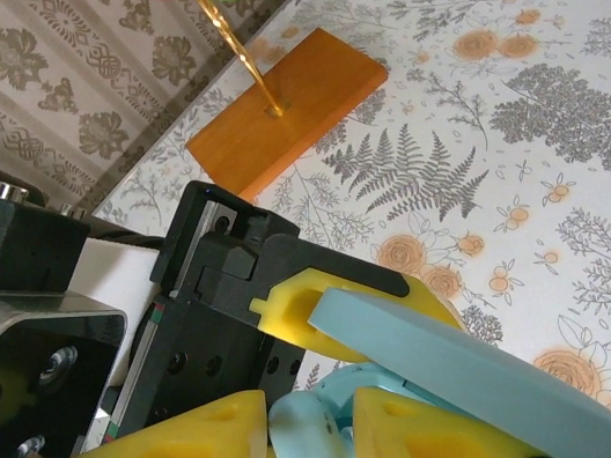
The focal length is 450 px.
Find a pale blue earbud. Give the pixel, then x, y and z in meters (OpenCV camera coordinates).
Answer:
(303,449), at (0.000, 0.047, 0.094)

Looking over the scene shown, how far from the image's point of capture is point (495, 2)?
47.3cm

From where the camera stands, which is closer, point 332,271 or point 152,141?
point 332,271

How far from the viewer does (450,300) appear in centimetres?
35.1

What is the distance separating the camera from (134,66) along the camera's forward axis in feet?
1.963

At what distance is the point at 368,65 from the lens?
1.571ft

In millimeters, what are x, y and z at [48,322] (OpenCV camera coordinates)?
(-49, 18, 84)

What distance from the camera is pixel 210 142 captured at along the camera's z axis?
517 millimetres

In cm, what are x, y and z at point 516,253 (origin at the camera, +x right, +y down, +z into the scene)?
(16.3, 1.9, 34.7)

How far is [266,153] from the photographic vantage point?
476 millimetres

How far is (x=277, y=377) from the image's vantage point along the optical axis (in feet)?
0.556

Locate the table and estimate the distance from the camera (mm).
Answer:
(534, 112), 398 mm

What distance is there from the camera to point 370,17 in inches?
21.14

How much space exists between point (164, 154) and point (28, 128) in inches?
6.46

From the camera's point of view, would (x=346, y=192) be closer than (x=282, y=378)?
No

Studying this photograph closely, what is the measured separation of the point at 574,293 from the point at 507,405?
1.004ft

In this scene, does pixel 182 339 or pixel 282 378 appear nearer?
pixel 182 339

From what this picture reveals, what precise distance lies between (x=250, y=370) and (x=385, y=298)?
0.078 metres

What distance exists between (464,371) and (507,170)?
14.04 inches
